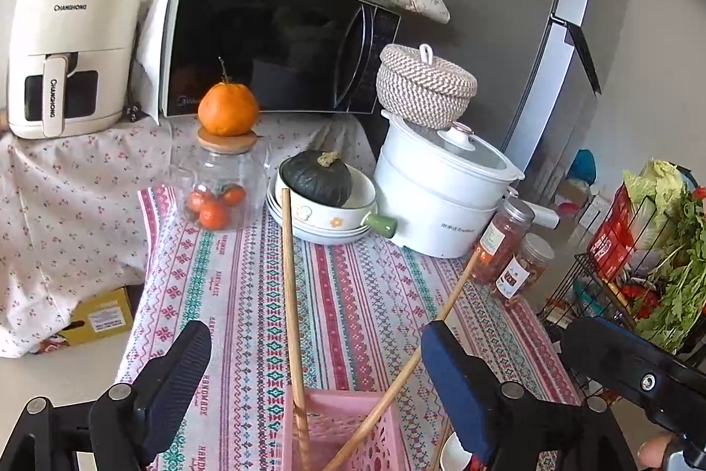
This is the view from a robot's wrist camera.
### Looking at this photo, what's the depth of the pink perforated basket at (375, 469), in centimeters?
18.8 cm

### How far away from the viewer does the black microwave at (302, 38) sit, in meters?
0.490 m

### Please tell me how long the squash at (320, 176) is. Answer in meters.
0.108 m

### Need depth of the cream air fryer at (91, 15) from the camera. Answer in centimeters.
29.9 cm

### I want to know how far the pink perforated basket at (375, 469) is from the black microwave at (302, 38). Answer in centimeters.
60.3 cm

